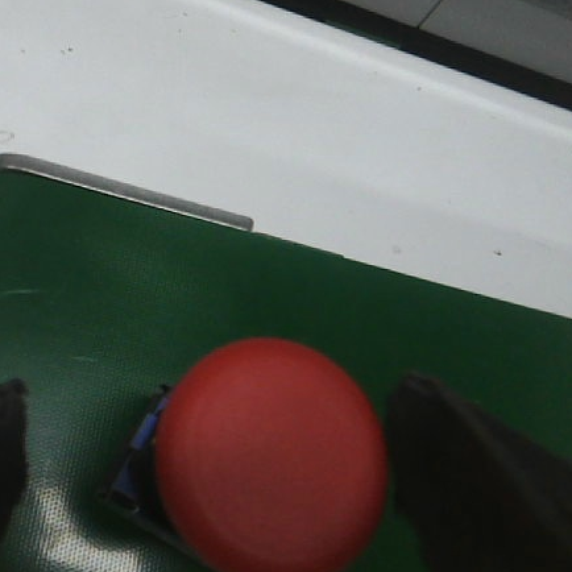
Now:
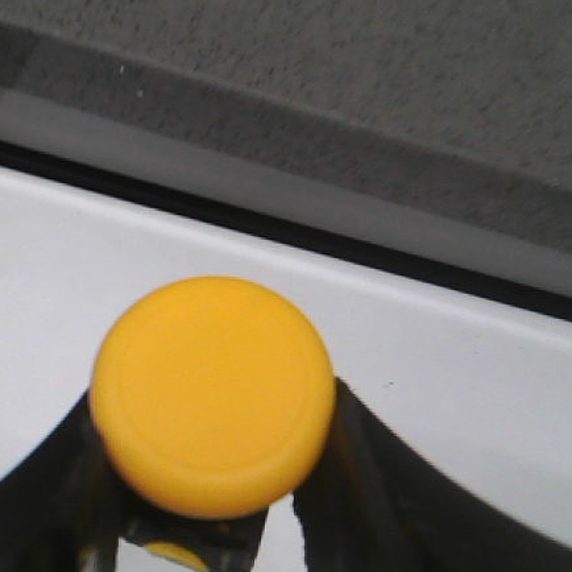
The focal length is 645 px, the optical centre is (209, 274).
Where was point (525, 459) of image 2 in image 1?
[208, 135]
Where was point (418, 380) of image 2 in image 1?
[101, 49]
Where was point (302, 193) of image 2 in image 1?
out of view
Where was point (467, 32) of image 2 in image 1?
out of view
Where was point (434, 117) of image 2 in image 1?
out of view
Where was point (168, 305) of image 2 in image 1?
moved
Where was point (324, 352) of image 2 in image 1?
moved
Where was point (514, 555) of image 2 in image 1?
on the gripper
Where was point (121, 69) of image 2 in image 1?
out of view
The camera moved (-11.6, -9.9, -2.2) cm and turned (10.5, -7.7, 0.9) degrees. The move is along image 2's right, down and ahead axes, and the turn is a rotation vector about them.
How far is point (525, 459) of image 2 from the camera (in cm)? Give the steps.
Same point in image 1: (208, 135)
Lens distortion: small
Without the rotation = (208, 135) rotated by (-10.5, 7.7, -0.9) degrees = (293, 254)
Shift in x = 293 - 525 = -232 px
Pixels from centre = 293 - 209 = 84 px
Depth = (focal length * move right - pixels from centre * move ahead) / shift = (645 * (-11.6) - 84 * (-2.2)) / (-232) = (-7482 - (-184.8)) / (-232) = -7297.2 / (-232) = 31.5 cm
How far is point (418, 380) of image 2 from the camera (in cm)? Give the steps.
Same point in image 1: (101, 49)
Lens distortion: small
Without the rotation = (101, 49) rotated by (-10.5, 7.7, -0.9) degrees = (189, 178)
Shift in x = 189 - 418 = -229 px
Pixels from centre = 189 - 209 = -20 px
Depth = (focal length * move right - pixels from centre * move ahead) / shift = (645 * (-11.6) - (-20) * (-2.2)) / (-229) = (-7482 - 44) / (-229) = -7526 / (-229) = 32.9 cm
